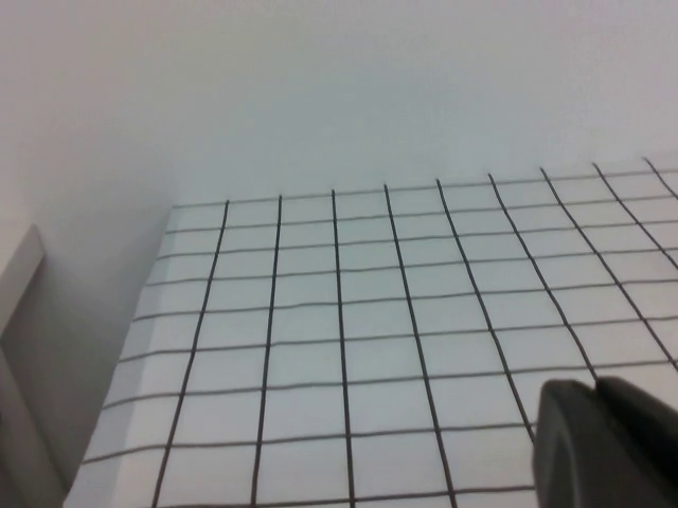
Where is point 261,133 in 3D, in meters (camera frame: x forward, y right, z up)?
(0.620, -0.071, 0.130)

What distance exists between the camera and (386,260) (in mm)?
579

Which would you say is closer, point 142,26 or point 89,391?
point 142,26

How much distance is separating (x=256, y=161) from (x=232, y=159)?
0.024 metres

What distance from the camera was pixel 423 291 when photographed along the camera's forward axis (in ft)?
1.753

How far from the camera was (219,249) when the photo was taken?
0.602 metres

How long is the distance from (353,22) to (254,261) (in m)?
0.231

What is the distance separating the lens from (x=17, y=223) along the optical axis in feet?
2.121

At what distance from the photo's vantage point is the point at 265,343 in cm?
48.2

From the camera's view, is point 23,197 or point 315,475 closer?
point 315,475

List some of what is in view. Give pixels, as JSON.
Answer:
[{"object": "pale panel", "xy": [21, 276]}]

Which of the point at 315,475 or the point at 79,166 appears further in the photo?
the point at 79,166

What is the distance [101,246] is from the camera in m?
0.670

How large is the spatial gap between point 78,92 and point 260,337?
29.1 cm

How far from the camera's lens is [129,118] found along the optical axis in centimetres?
60.1

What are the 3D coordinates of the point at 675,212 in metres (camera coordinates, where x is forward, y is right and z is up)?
(0.630, 0.330, 0.055)

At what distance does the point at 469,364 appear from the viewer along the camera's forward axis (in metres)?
0.456

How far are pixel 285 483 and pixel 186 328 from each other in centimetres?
16.8
